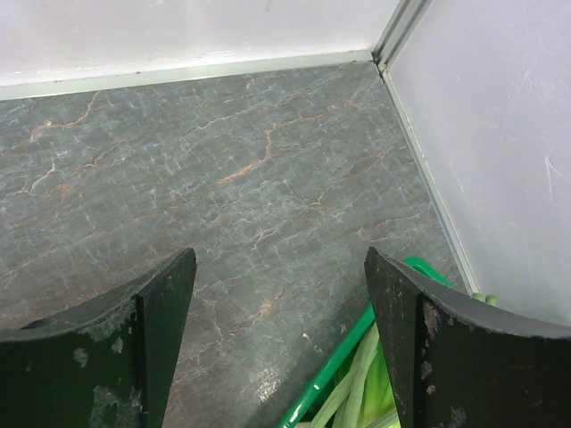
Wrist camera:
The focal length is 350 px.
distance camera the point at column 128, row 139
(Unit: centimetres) Depth: 45.1 cm.
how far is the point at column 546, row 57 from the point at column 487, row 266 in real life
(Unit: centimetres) Close to 27.2 cm.
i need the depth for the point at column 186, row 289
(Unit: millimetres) It's about 140 mm away.
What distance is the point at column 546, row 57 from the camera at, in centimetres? Close to 35.8 cm.
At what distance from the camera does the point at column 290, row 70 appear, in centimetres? I'd say 53.2 cm.
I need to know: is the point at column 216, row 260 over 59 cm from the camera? No
